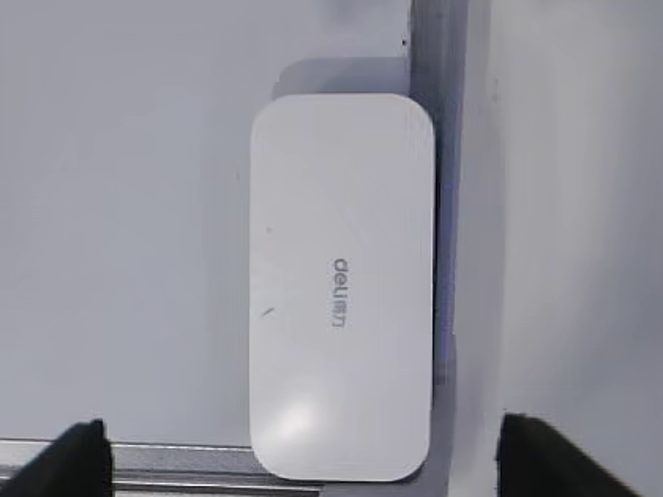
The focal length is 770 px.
The straight-line distance between the gripper tips and the eraser @ (343, 287) is 139 millimetres.
